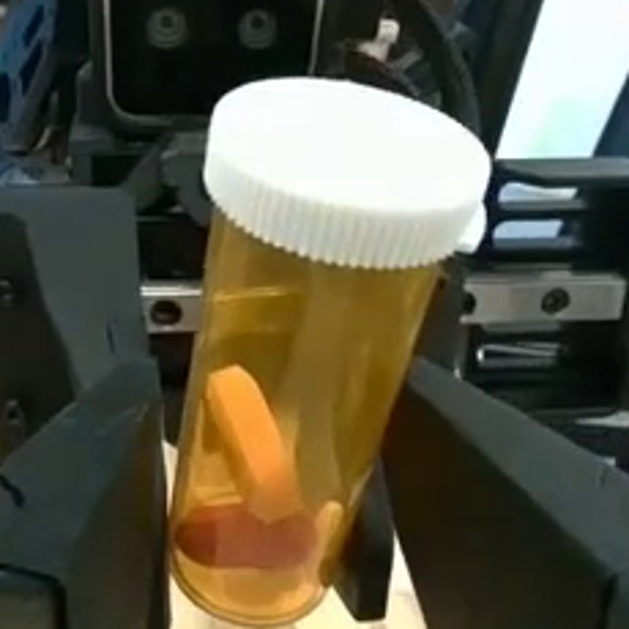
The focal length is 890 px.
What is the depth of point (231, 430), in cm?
9.2
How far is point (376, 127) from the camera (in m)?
0.087
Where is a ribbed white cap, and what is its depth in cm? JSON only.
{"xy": [345, 170], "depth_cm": 7.9}
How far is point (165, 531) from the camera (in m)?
0.103
